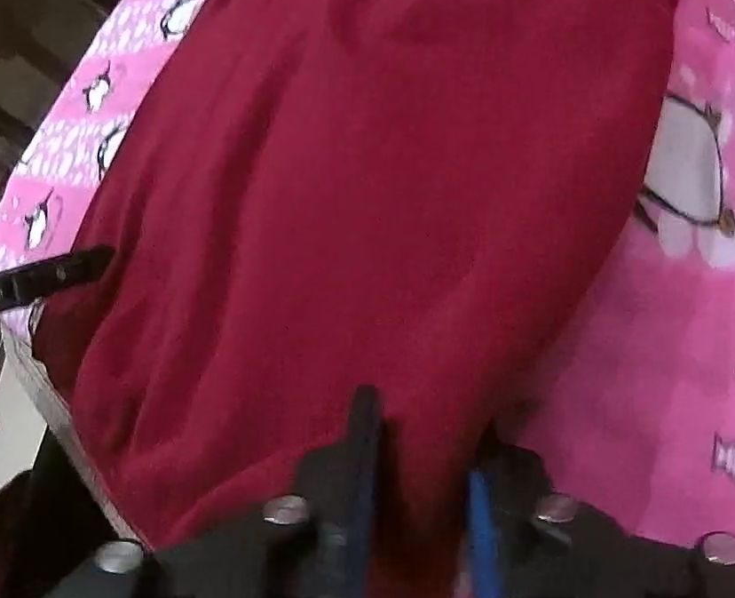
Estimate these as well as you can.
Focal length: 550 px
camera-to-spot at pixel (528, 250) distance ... 12 centimetres
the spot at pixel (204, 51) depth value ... 33 centimetres
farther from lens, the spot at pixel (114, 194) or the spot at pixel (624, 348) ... The spot at pixel (114, 194)
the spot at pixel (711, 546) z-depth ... 7 centimetres
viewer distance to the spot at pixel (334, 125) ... 19 centimetres
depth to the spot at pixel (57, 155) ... 44 centimetres
